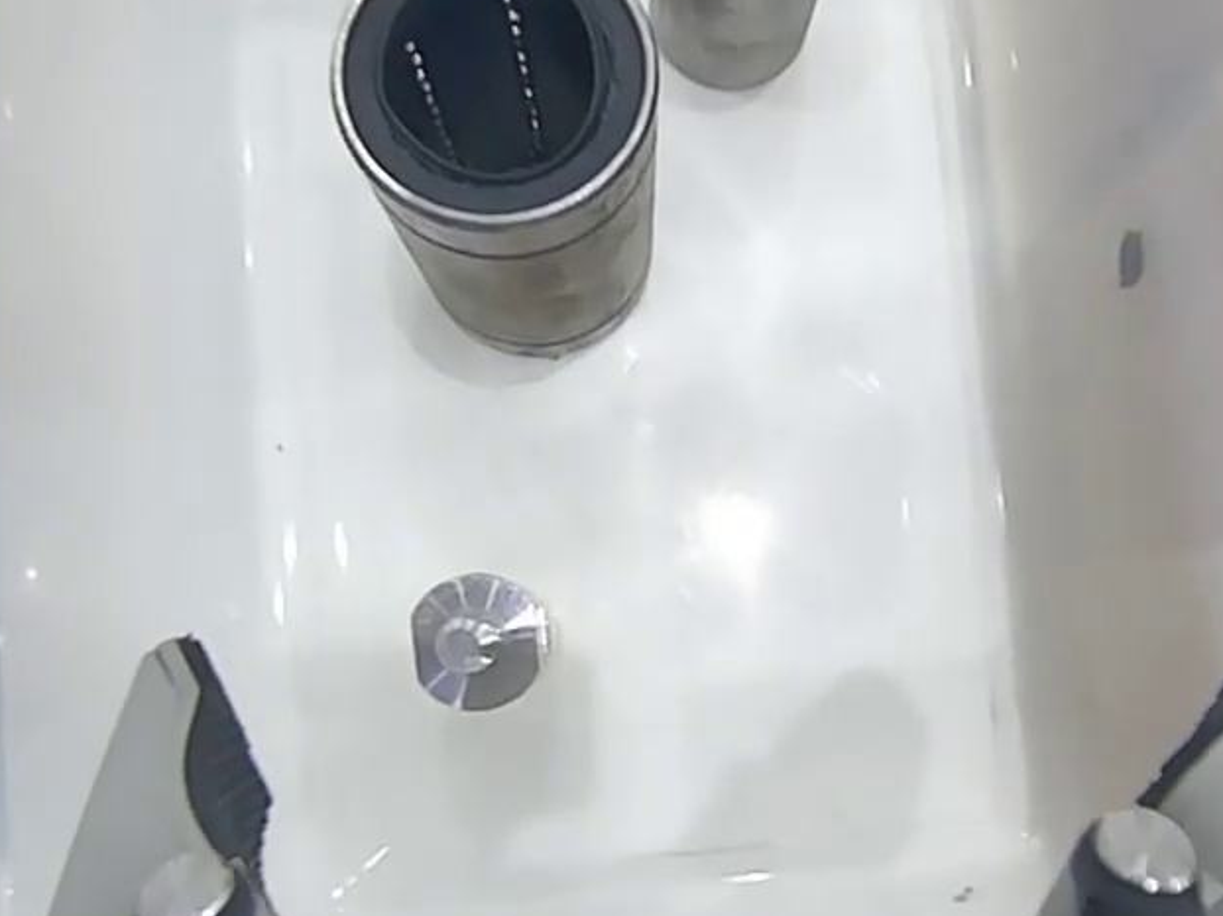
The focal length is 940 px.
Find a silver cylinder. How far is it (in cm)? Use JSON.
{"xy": [496, 69], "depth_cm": 16.9}
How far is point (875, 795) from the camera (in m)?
0.22
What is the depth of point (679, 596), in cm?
21.4
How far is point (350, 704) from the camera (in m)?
0.21
